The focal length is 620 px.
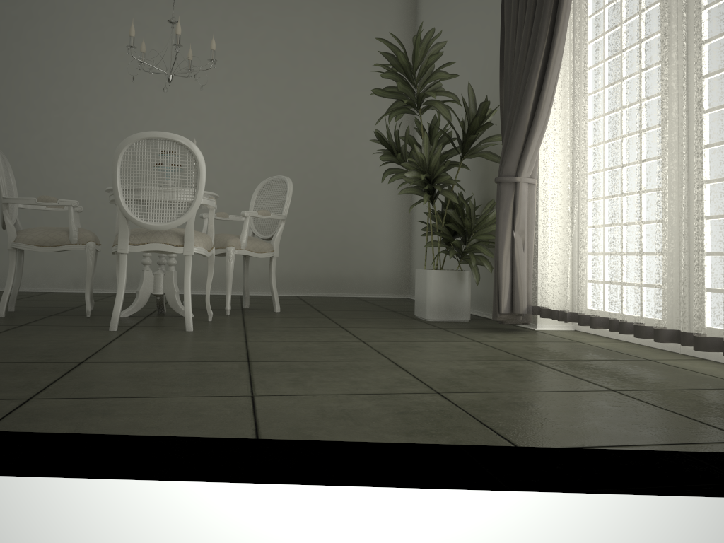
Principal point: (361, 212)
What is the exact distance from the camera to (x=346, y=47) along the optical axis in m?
6.96

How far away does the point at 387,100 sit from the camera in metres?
7.01

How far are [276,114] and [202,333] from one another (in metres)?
3.84

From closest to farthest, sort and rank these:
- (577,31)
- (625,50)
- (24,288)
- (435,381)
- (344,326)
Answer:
(435,381), (625,50), (577,31), (344,326), (24,288)

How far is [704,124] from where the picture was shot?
97.5 inches

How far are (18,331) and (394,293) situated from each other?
4286 mm

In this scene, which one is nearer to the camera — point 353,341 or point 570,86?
point 353,341

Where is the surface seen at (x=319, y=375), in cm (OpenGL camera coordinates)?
(-15, -58, -222)

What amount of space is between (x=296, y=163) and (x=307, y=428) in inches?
211

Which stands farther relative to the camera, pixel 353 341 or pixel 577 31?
pixel 577 31

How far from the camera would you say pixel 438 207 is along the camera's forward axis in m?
6.06

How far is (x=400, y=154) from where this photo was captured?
442cm

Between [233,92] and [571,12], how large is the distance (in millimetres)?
4020

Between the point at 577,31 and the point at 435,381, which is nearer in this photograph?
the point at 435,381

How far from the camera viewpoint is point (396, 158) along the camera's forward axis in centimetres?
443

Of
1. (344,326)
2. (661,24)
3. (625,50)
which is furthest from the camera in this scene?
(344,326)

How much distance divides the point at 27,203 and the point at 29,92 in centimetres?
300

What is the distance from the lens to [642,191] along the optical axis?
285cm

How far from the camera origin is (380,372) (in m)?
2.31

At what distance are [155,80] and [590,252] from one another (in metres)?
4.92

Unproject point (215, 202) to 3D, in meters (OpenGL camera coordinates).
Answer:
(-0.85, 0.06, -3.62)

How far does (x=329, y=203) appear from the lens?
680 cm

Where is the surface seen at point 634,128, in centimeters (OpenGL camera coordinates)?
(131, 40, -299)
